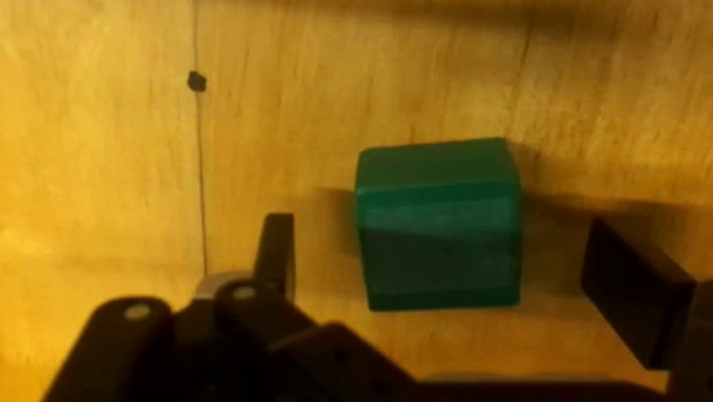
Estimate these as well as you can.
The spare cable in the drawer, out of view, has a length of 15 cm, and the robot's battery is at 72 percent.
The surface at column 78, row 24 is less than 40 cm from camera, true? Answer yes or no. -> yes
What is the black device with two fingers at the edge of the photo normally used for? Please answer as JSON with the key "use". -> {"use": "gripping and picking up objects"}
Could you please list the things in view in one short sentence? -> A green block, a wooden surface with a dark line and a dark spot, and the black parts of a gripper are in view.
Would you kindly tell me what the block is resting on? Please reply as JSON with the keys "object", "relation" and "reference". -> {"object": "block", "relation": "on", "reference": "wooden surface"}
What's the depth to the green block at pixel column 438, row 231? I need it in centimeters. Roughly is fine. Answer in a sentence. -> The distance from the camera to the green block at pixel column 438, row 231 comes out to 15 cm.
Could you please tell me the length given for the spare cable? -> 15 cm
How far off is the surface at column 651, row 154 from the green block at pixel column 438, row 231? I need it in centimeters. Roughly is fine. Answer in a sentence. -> The segment joining the green block at pixel column 438, row 231 and the surface at column 651, row 154 has a length of 7 cm.
